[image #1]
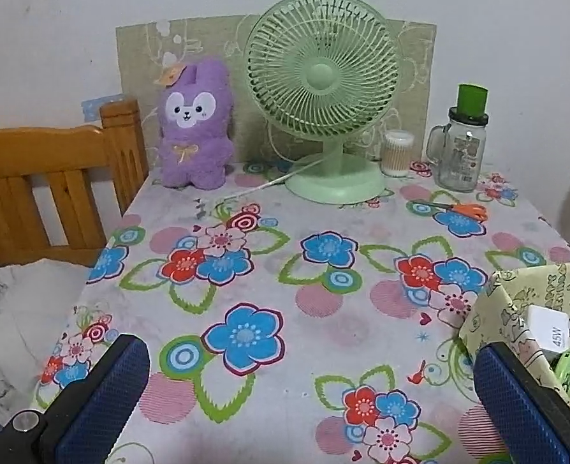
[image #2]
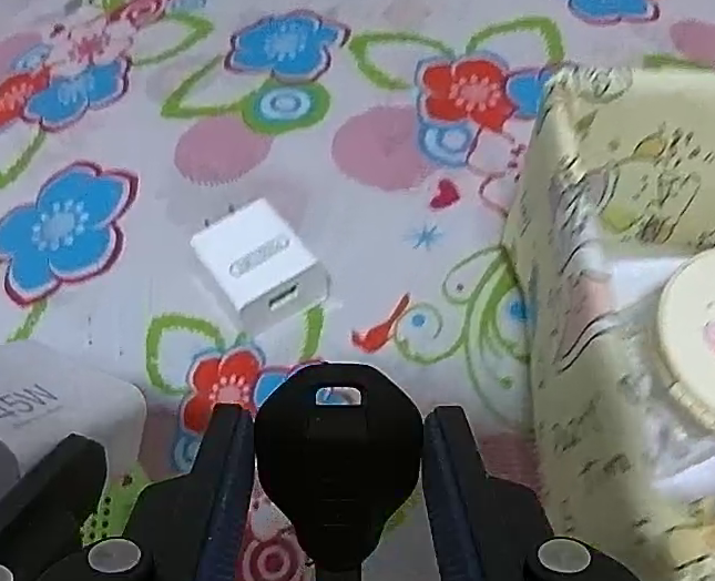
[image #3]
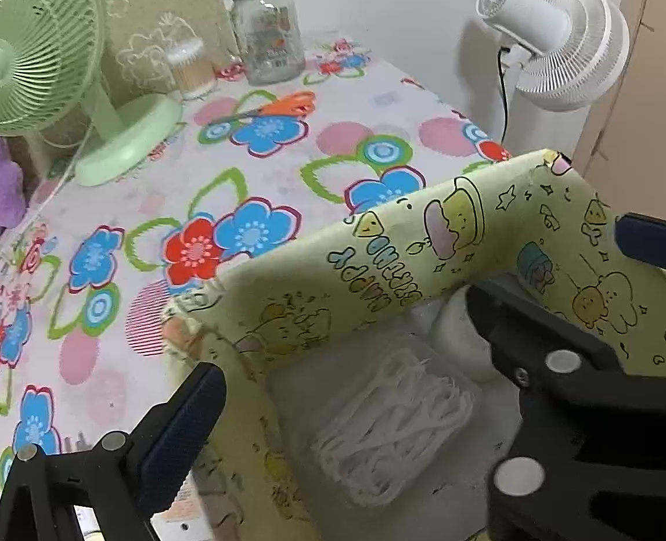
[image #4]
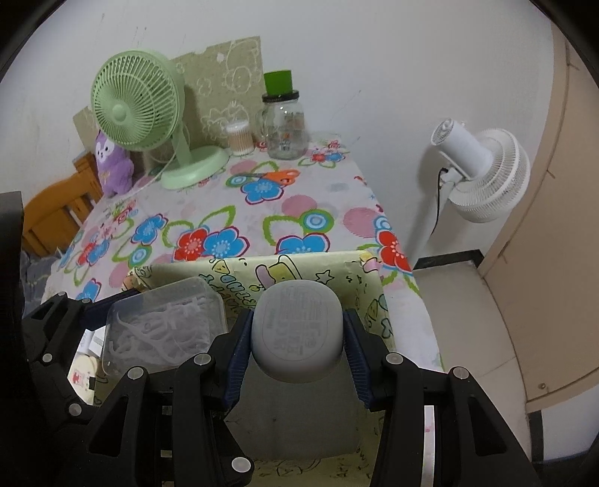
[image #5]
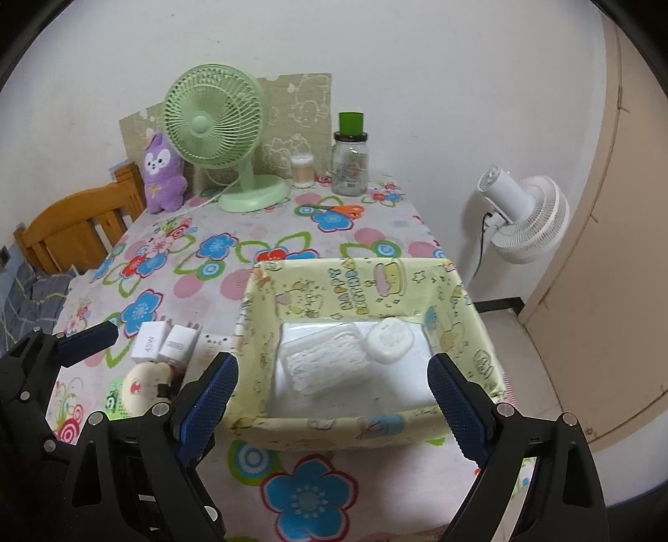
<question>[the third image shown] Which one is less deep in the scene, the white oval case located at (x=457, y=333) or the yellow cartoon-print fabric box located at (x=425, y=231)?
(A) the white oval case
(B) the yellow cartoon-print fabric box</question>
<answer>(B) the yellow cartoon-print fabric box</answer>
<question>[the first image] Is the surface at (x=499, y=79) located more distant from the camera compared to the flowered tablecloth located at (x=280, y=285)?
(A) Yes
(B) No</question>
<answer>(A) Yes</answer>
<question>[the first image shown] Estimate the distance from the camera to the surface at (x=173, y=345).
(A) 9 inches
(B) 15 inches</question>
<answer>(B) 15 inches</answer>
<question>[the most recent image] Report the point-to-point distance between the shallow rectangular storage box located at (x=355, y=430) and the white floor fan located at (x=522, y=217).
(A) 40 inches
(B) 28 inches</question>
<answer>(B) 28 inches</answer>
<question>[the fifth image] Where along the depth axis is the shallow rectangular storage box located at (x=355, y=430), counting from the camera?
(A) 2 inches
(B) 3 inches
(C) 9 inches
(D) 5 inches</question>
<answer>(D) 5 inches</answer>
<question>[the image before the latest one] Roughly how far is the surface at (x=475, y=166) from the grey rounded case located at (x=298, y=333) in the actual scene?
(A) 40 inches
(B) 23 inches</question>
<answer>(B) 23 inches</answer>
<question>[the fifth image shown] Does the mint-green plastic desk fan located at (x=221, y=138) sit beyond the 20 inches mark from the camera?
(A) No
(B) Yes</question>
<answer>(A) No</answer>
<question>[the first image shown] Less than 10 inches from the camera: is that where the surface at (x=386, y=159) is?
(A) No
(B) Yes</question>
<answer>(A) No</answer>
